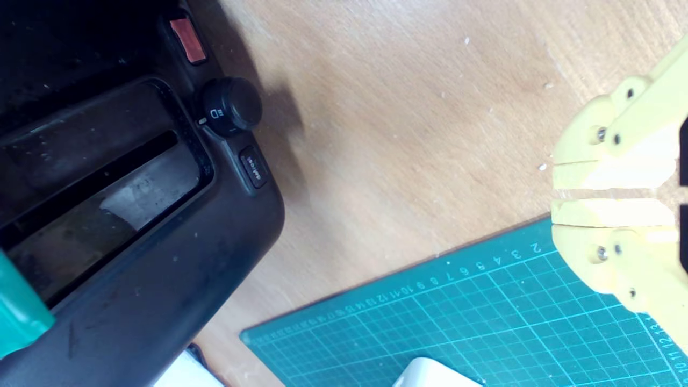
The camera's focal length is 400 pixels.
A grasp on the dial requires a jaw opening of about 3.9 cm.
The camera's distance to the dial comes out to 26.2 cm.
